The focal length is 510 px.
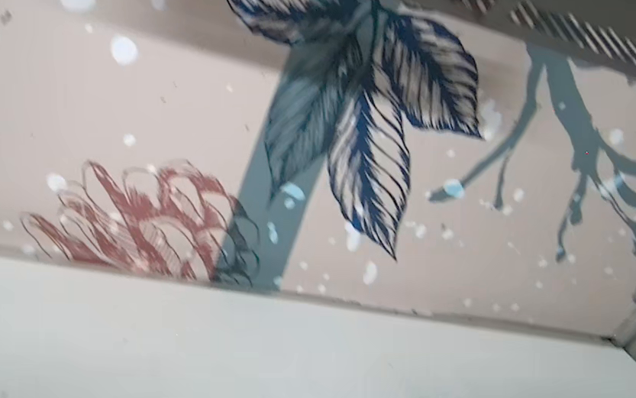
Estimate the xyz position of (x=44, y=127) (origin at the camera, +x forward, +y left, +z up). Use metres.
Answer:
(0.438, 0.254, 0.064)

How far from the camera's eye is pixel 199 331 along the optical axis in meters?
0.490

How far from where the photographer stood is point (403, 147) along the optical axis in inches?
23.78

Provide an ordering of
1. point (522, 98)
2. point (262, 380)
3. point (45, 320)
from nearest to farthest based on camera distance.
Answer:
point (45, 320), point (262, 380), point (522, 98)

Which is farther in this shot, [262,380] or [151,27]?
[262,380]

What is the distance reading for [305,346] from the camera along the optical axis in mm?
545

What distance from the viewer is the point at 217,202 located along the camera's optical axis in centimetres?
55.1

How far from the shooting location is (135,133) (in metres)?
0.477

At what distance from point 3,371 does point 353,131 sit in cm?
39.9

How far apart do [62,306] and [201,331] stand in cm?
13.6

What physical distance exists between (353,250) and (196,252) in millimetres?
194

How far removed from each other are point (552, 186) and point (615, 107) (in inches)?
3.86

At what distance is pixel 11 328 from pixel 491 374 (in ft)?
1.728

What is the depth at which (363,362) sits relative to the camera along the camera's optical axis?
56.6 cm

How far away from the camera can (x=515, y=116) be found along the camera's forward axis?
63.6 cm

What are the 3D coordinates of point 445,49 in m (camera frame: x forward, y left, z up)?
(0.560, -0.116, 0.137)

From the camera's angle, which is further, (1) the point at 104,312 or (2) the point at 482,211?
(2) the point at 482,211

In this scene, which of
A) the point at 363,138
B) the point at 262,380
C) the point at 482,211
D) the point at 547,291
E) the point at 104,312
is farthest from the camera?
the point at 547,291

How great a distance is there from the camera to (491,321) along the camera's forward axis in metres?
0.802

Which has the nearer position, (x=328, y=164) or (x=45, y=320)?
(x=45, y=320)

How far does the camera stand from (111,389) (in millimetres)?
389

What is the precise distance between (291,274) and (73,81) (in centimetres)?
33.1

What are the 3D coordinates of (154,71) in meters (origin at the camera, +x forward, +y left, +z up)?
(0.456, 0.150, 0.110)
